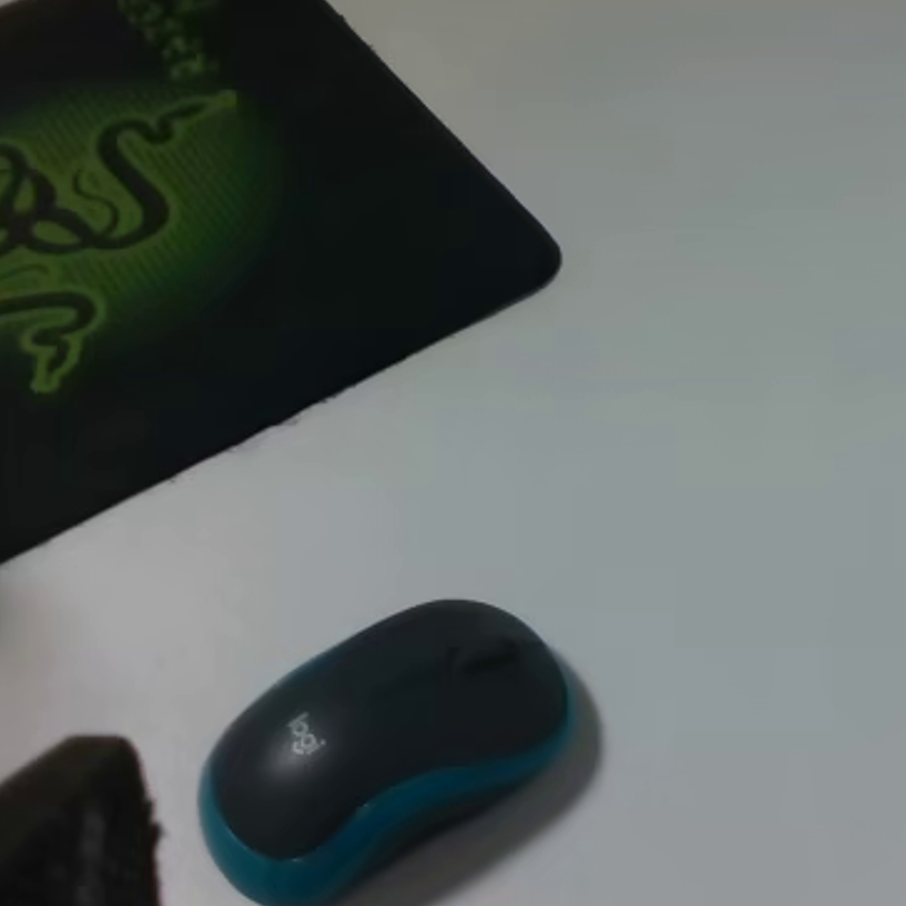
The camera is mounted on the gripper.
In the photo, the mouse is found to the left of the gripper.
Counting only the direction the gripper points, the mouse is ahead of the jaw tips by 22.6 cm.
